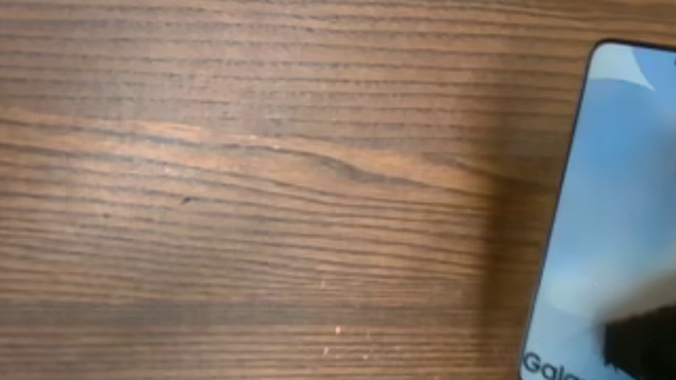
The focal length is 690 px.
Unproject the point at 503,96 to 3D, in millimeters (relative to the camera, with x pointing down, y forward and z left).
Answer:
(-48, 347, -85)

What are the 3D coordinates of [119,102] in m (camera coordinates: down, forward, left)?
(-0.034, 0.282, 0.086)

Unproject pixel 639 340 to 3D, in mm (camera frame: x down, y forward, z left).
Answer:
(60, 260, -119)

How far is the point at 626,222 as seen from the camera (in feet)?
0.886

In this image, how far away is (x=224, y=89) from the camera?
0.297 meters

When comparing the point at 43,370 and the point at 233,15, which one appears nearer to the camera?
the point at 43,370

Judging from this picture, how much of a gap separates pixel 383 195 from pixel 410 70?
6.1 centimetres

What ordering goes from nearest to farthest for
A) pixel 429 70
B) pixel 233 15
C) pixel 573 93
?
pixel 233 15
pixel 429 70
pixel 573 93

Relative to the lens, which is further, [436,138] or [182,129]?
[436,138]

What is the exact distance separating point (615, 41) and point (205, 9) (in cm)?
16.9

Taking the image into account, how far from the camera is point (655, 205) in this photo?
26.3cm

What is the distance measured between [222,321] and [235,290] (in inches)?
0.57

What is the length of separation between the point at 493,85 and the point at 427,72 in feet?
0.123

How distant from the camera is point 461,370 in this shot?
34.1 cm

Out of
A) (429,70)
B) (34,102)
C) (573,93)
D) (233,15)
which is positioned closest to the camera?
(34,102)

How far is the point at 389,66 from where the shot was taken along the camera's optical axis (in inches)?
12.74

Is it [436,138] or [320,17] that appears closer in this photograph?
[320,17]

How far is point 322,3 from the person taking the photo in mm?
312

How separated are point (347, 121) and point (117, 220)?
10.7 centimetres

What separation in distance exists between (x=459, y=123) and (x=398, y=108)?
34 millimetres

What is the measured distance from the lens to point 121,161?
28.2 centimetres

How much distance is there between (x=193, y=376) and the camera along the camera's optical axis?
294 mm

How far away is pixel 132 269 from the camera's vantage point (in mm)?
285
